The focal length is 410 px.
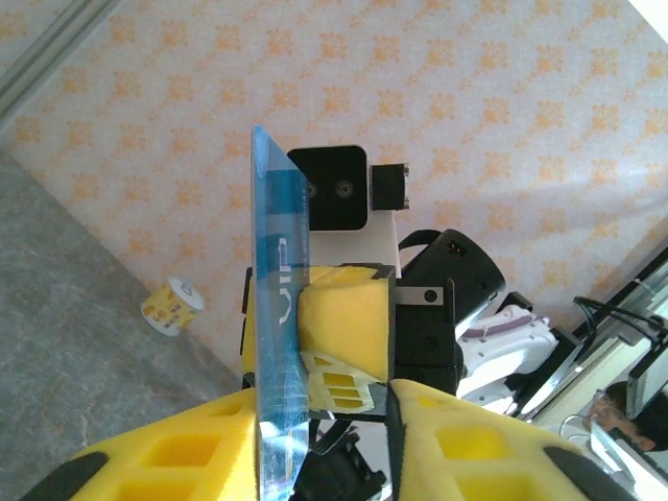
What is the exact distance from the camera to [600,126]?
0.731m

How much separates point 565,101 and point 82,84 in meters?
0.865

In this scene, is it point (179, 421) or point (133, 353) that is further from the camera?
point (133, 353)

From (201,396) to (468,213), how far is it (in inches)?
21.02

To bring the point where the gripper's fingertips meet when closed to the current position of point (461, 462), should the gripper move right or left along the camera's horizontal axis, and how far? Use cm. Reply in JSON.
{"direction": "right", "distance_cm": 1.8}

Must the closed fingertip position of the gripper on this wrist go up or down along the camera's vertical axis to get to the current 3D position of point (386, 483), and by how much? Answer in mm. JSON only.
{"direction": "down", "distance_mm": 189}

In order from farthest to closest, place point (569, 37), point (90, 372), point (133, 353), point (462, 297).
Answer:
point (569, 37)
point (133, 353)
point (90, 372)
point (462, 297)

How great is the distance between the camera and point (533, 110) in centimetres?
72.9

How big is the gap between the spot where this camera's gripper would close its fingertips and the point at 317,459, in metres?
0.357

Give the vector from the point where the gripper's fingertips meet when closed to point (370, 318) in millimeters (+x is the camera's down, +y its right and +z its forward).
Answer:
(-15, 11, 29)

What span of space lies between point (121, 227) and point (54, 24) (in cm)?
35.7

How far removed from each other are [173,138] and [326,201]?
2.057ft

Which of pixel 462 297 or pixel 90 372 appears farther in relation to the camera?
pixel 90 372

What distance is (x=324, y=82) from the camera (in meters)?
0.727

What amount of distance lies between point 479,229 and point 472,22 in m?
0.366

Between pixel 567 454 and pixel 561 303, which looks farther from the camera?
pixel 561 303

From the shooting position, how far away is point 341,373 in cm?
12.1

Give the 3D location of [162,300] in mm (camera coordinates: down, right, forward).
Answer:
(73, -252, 618)

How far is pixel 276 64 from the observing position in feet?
2.382

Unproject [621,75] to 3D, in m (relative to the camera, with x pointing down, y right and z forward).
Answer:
(-0.314, 0.523, 0.726)

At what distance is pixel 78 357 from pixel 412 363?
16.33 inches

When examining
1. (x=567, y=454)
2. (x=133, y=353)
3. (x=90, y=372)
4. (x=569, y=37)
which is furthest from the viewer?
(x=569, y=37)

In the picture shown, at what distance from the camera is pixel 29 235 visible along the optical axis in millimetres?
548

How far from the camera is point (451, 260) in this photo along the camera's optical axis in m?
0.262

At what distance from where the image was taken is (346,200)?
20.0cm

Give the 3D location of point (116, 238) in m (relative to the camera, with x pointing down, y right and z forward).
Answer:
(-0.024, -0.387, 0.743)

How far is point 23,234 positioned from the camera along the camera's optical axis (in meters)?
0.540
